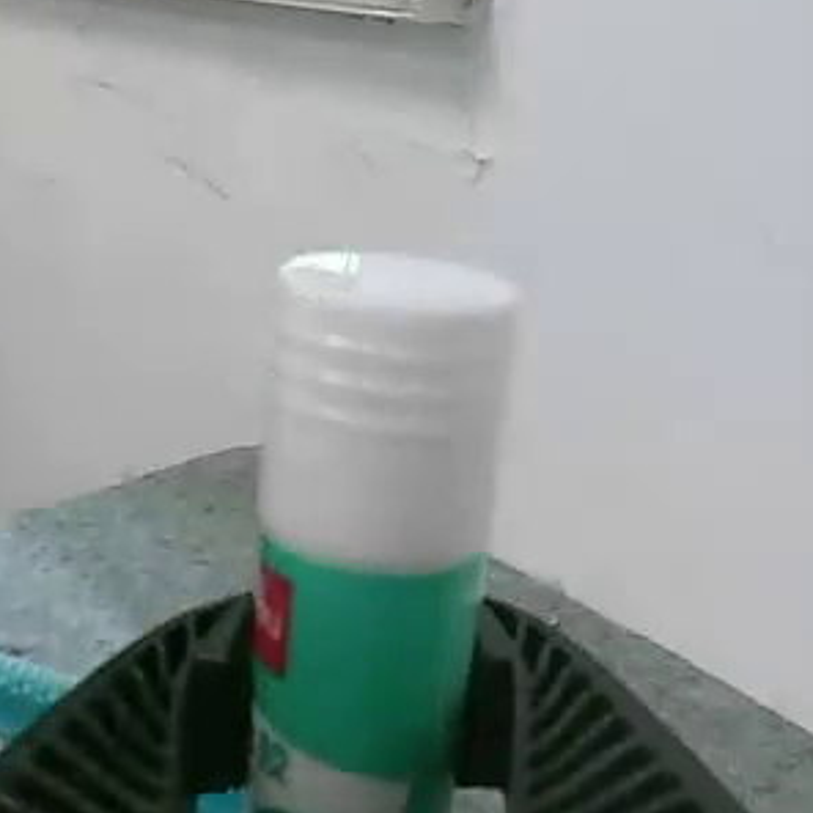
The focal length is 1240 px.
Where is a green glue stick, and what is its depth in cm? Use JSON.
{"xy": [380, 407], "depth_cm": 10.4}
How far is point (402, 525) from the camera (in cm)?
10.7
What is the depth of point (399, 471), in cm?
10.6
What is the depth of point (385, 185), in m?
0.607
